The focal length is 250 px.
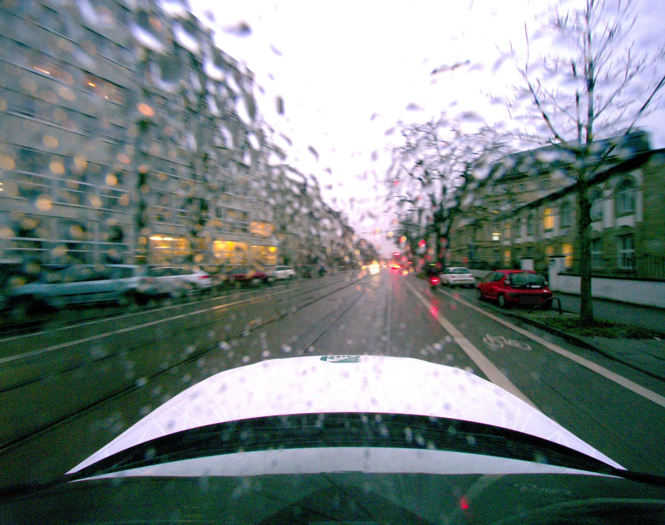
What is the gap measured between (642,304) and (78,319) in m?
18.2

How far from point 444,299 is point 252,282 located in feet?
38.8

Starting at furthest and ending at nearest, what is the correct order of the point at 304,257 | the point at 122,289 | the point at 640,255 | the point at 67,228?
the point at 304,257 > the point at 67,228 > the point at 640,255 > the point at 122,289

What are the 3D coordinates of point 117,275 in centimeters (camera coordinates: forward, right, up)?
(915, -809, -53)

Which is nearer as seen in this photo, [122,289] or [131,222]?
[122,289]

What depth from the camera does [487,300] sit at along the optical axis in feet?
37.5

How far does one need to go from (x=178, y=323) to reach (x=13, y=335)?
3.05 m

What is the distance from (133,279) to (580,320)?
14.1m

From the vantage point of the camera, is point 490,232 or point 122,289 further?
point 490,232

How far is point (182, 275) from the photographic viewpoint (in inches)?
469

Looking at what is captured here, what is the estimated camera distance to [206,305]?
899 centimetres

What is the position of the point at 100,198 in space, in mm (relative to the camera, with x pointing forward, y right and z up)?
(16444, -15638, 4088)

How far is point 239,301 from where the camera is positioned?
9.94 meters

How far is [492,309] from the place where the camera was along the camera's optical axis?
9030 millimetres

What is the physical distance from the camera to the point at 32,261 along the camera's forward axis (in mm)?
11762

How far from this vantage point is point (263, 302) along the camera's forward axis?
32.1 ft

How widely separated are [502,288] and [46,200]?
80.0ft

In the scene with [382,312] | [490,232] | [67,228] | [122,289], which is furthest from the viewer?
[490,232]

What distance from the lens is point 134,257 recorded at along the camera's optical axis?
1751 cm

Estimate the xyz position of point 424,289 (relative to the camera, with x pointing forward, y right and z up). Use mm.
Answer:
(16092, 5671, -1793)

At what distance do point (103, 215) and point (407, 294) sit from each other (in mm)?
20017

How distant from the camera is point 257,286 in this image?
1644 centimetres

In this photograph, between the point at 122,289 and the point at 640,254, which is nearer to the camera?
the point at 122,289
